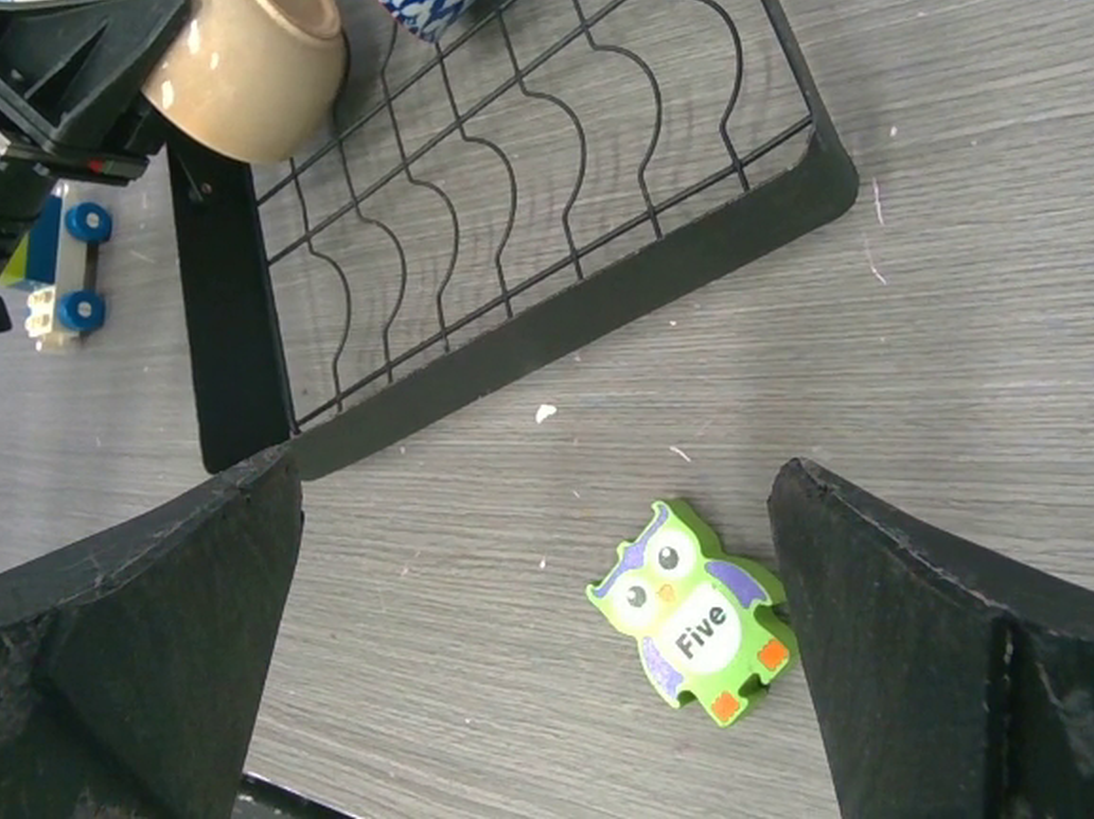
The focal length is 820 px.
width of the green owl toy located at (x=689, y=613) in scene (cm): 6.8
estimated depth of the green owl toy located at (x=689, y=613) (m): 0.282
